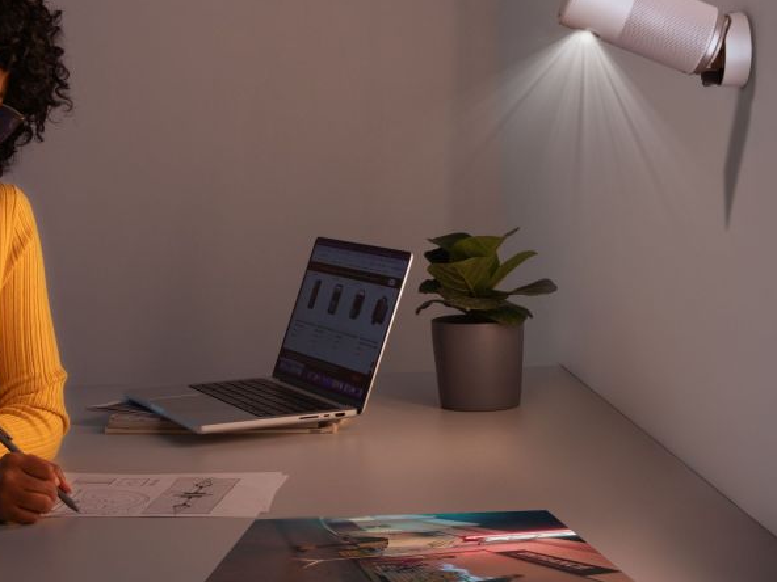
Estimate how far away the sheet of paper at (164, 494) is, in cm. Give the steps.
Edge pixels: (71, 494), (276, 494)
Actual size ≈ 24.0 cm
Size in the image = 276 - 71 = 205 px
Focal length ≈ 1190 px
Depth = focal length × actual size / size in the image = 1190 × 24.0 / 205 = 139.3 cm
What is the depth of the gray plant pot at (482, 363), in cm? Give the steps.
Edge pixels: (463, 314), (463, 411)
Actual size ≈ 15.0 cm
Size in the image = 411 - 314 = 97 px
Depth = focal length × actual size / size in the image = 1190 × 15.0 / 97 = 184.0 cm
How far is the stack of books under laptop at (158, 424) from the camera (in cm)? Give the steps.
Edge pixels: (102, 418), (348, 418)
Actual size ≈ 36.6 cm
Size in the image = 348 - 102 = 246 px
Depth = focal length × actual size / size in the image = 1190 × 36.6 / 246 = 177.0 cm
